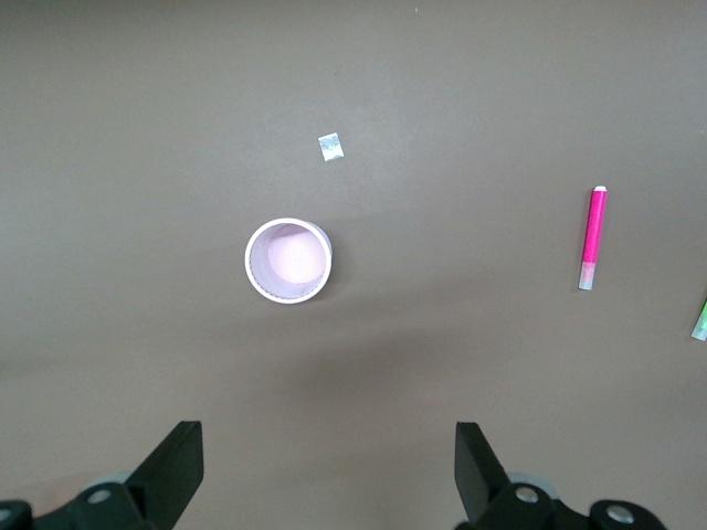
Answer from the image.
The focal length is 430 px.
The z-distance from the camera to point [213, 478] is 58.4 centimeters.
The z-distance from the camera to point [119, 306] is 54.7 centimeters.
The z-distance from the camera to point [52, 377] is 55.9 centimeters.
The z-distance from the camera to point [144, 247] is 53.6 centimeters.
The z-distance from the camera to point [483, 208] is 53.7 centimeters.
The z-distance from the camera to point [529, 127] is 52.3 centimeters.
